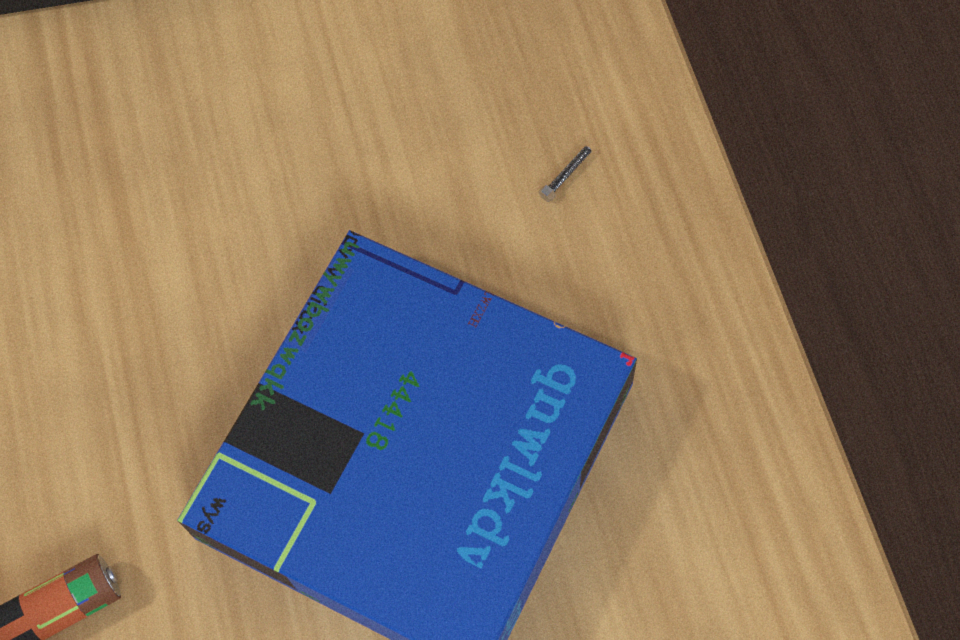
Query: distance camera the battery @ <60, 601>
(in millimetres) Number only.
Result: 384
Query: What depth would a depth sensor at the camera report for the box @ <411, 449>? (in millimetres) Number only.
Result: 386
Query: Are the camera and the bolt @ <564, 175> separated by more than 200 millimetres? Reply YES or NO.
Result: YES
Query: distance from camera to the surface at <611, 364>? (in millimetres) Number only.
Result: 393
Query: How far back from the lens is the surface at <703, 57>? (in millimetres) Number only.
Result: 1240
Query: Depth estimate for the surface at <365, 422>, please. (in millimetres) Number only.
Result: 389
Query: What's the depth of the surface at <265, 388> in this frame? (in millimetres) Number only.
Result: 394
